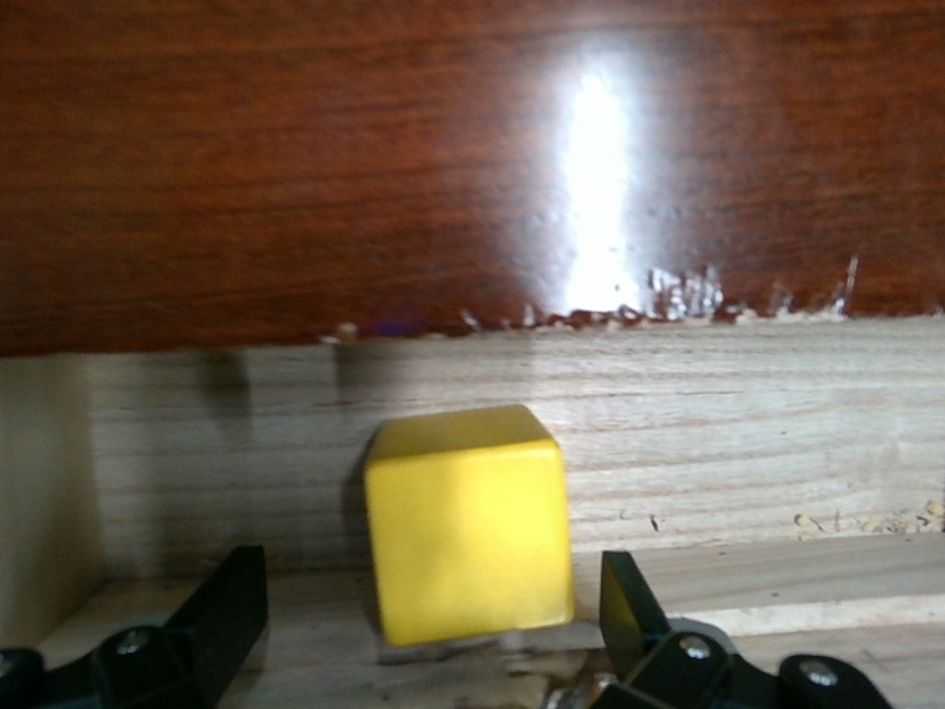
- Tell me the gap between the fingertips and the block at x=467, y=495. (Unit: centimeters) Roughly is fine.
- About 3 centimeters.
